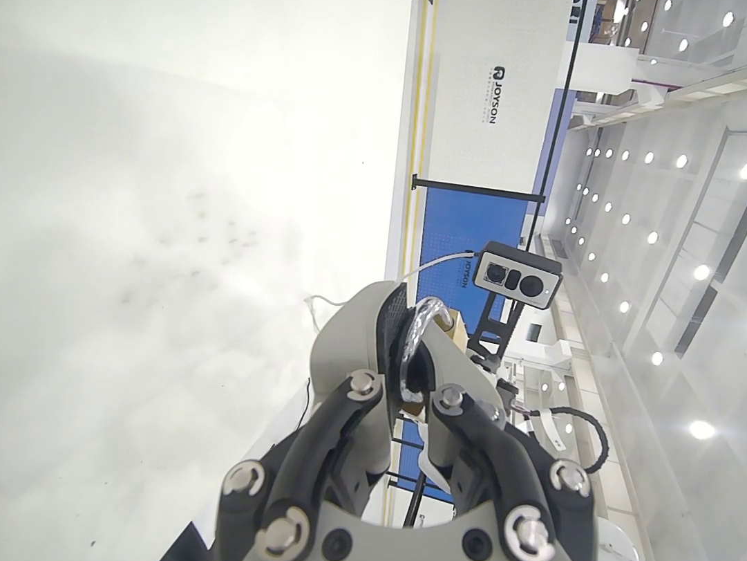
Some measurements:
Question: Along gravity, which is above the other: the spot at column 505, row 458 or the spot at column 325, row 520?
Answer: the spot at column 505, row 458

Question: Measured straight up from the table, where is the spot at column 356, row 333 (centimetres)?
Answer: 17 centimeters

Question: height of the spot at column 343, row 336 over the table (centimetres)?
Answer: 16 centimeters

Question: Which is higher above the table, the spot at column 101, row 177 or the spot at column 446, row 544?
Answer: the spot at column 446, row 544

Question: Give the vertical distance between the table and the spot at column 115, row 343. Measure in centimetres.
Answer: 0 centimeters

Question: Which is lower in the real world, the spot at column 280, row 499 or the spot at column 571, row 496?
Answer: the spot at column 280, row 499

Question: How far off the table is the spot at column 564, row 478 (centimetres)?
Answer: 23 centimeters

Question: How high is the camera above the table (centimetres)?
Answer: 20 centimeters

